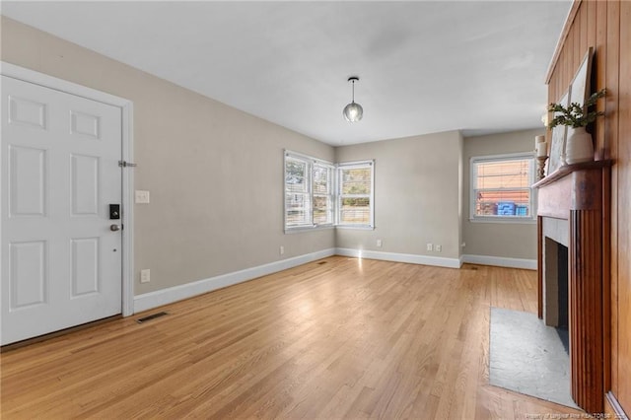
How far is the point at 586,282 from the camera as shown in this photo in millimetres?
1461

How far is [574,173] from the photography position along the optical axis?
149 cm

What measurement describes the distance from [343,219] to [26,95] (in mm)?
5238

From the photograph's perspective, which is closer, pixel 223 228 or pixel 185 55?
pixel 185 55

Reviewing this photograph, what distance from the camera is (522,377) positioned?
1810 millimetres

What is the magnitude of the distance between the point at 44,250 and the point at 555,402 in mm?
3723

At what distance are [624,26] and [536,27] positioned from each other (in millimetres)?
1147

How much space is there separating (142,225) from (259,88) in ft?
6.57

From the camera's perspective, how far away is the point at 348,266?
5.19 meters

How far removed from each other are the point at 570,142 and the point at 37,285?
3843 mm

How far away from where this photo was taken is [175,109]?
328 centimetres

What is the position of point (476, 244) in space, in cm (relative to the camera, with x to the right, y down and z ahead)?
(311, 66, 546)

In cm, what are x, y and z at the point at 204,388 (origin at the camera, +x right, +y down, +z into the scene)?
(-67, 108, 170)

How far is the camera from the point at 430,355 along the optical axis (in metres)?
2.09

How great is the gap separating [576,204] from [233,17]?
8.21 feet

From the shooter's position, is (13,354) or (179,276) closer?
(13,354)

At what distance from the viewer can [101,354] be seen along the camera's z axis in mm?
2113

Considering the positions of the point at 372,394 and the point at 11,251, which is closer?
the point at 372,394

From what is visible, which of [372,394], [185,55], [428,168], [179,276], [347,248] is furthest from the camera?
[347,248]

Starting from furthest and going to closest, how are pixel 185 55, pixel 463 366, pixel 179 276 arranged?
pixel 179 276
pixel 185 55
pixel 463 366

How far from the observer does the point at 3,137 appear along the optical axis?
213 cm

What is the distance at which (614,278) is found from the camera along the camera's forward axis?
1.33 m

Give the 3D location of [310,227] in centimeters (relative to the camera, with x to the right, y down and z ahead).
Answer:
(-11, 34, 560)
